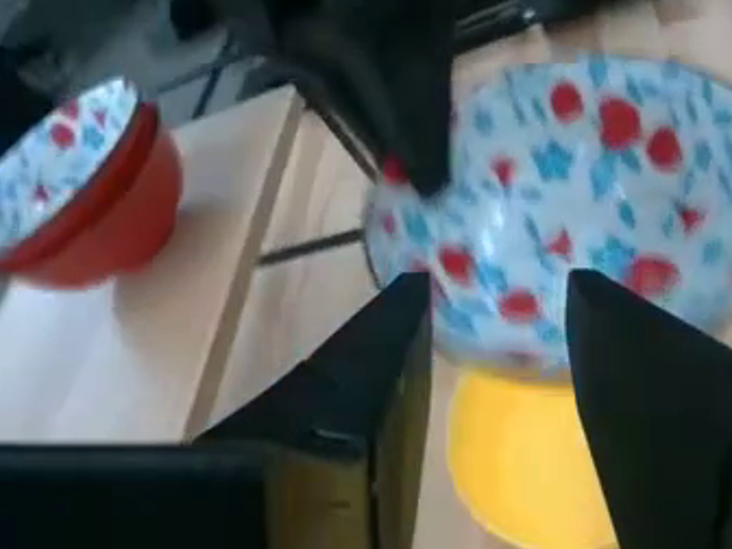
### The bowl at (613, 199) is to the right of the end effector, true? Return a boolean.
true

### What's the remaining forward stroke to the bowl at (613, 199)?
I'd say 4.8 in.

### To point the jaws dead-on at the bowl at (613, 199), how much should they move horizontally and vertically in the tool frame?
Go 1.8 in right and 1.2 in down.

